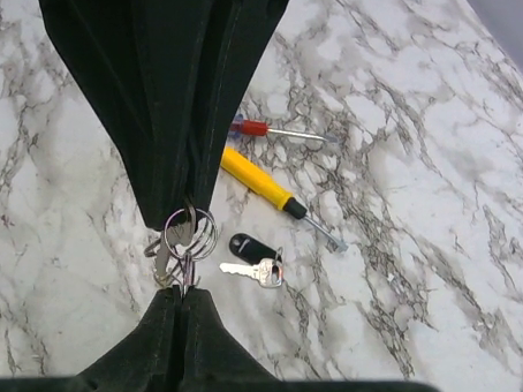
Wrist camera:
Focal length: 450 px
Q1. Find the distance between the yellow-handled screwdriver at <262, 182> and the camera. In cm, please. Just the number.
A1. 41.4

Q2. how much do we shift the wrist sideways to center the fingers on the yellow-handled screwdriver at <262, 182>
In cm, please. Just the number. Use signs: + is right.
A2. 5.8

